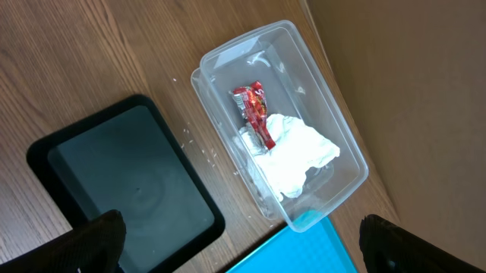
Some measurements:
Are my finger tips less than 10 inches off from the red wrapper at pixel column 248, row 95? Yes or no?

no

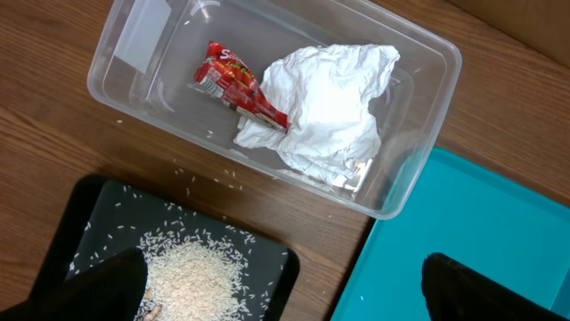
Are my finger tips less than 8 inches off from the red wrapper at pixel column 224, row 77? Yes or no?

no

